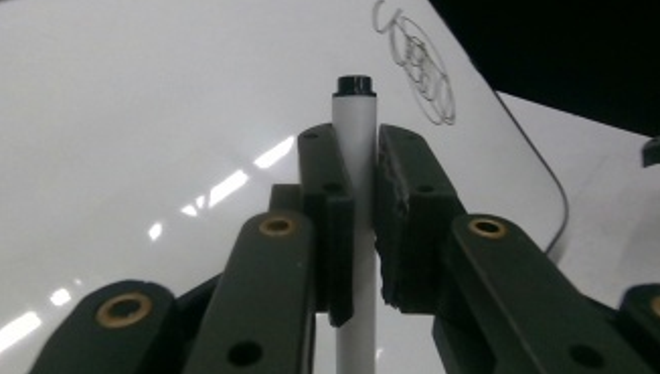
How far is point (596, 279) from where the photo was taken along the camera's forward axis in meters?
0.34

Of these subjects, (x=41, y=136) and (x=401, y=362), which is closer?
(x=41, y=136)

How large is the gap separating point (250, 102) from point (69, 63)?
0.291ft

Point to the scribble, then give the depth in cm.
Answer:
(418,61), 32.4 cm

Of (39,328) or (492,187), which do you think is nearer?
(39,328)

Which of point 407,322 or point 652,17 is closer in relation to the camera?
point 407,322

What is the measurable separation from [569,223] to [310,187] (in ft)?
1.21

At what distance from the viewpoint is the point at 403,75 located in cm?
31.3

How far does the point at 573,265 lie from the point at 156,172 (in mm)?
319

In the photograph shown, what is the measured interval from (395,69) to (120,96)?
0.591 feet

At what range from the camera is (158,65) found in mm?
230

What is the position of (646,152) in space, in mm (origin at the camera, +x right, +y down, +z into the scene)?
(250, -27, 346)

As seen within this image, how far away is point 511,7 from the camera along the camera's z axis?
0.83m

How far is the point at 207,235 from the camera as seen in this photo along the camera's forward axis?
8.36 inches

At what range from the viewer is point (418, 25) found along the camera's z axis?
0.34 m

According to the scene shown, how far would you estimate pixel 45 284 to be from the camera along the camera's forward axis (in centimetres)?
17.6

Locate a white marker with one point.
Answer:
(357,164)

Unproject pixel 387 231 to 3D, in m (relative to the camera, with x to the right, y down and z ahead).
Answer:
(0.013, 0.010, 0.096)

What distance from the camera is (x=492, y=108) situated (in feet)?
1.14
